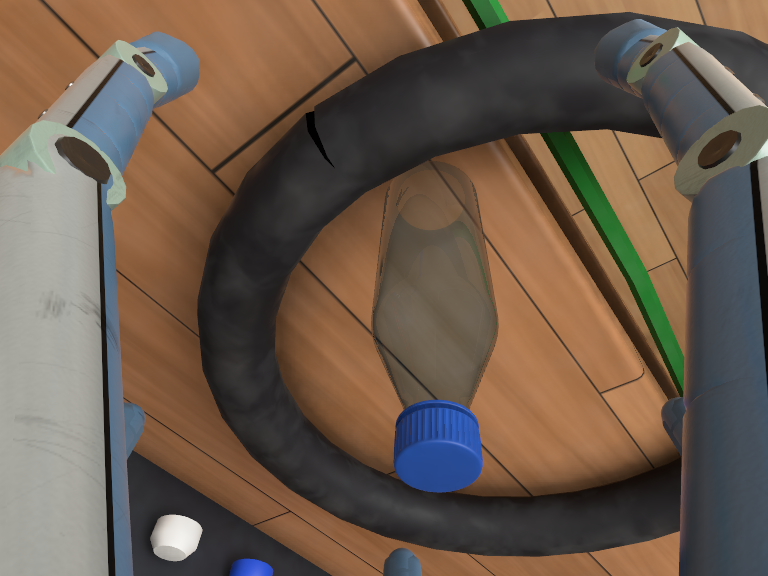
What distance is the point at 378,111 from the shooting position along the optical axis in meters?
0.264

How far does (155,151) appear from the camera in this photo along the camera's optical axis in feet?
1.110

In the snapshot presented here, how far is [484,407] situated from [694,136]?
1.369ft

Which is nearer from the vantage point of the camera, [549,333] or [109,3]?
[109,3]

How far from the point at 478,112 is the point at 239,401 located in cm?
27.0

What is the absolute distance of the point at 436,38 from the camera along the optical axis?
1.004ft

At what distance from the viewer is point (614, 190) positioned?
122.7cm

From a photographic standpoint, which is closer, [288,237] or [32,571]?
[32,571]

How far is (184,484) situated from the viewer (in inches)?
22.46

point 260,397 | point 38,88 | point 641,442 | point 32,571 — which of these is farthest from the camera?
point 641,442

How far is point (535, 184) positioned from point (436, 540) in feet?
1.129

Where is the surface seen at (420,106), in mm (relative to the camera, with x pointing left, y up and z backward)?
(-18, 88, -257)

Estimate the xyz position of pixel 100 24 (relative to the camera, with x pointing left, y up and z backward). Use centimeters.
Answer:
(15.7, 14.6, -29.4)

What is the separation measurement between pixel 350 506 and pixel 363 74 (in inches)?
14.54

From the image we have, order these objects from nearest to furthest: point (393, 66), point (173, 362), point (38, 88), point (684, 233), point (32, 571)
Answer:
point (32, 571), point (393, 66), point (38, 88), point (173, 362), point (684, 233)

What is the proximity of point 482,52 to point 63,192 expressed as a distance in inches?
8.95

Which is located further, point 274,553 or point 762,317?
point 274,553

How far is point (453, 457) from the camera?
0.610 ft

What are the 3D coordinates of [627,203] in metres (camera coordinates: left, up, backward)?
(-0.570, 0.198, -1.245)

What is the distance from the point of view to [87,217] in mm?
63

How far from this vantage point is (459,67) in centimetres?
25.2

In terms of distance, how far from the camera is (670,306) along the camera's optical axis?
1422 millimetres

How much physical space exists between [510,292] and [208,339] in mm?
218
